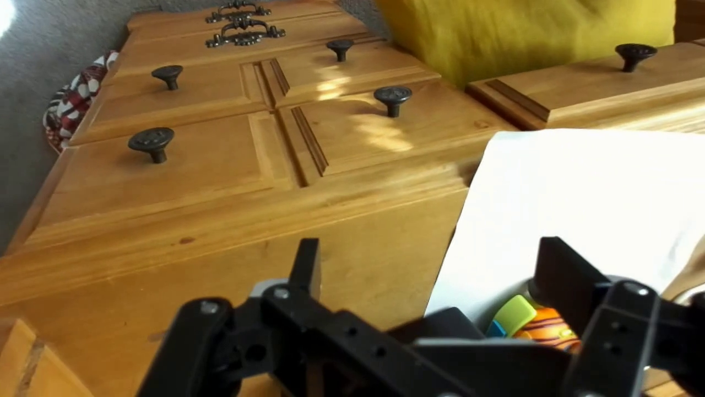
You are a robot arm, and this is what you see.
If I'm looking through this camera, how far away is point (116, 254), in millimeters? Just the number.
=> 210
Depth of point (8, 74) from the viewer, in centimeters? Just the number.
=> 74.9
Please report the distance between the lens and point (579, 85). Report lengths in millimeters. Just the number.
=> 343
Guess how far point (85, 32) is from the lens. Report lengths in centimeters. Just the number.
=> 74.8
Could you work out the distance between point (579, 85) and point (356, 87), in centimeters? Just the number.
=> 19.4
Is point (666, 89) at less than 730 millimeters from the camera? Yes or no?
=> yes
